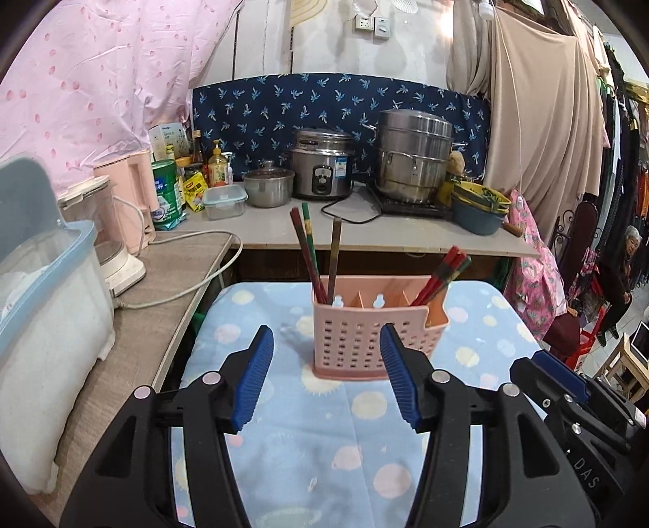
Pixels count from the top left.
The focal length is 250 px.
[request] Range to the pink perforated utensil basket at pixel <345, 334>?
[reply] 29.8 centimeters, roughly.
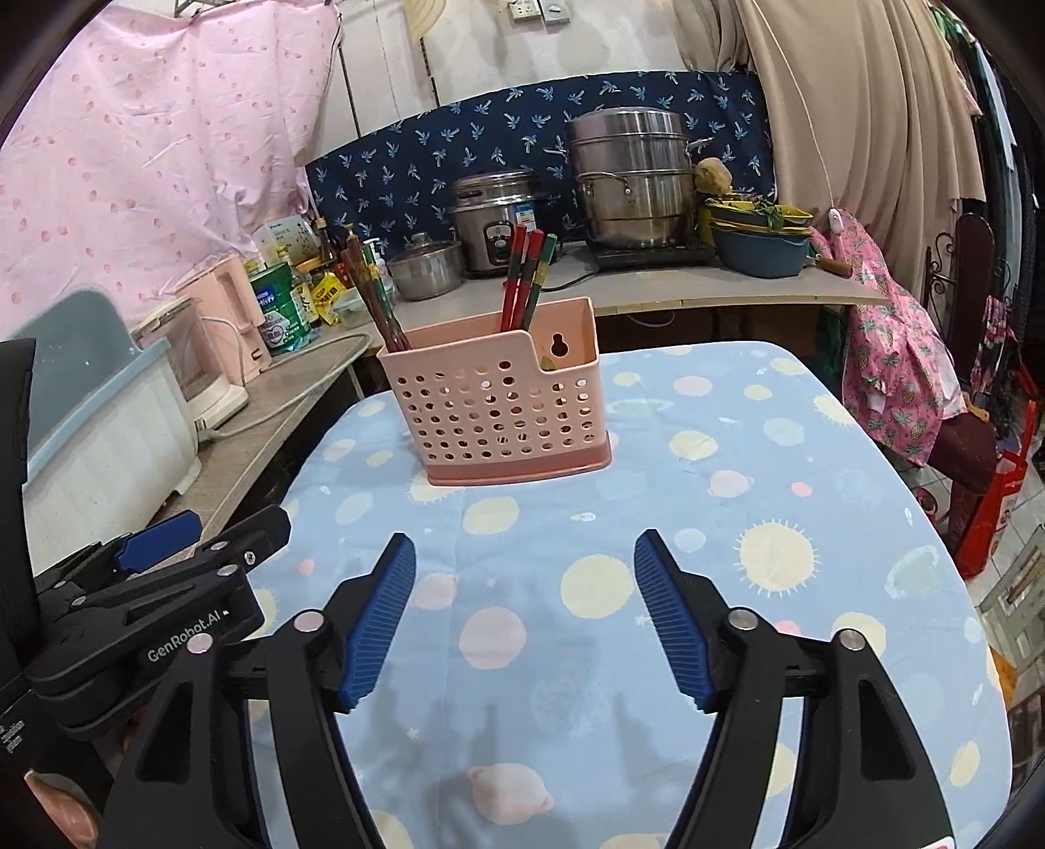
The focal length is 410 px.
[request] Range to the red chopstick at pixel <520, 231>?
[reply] 25.6 centimeters, roughly.
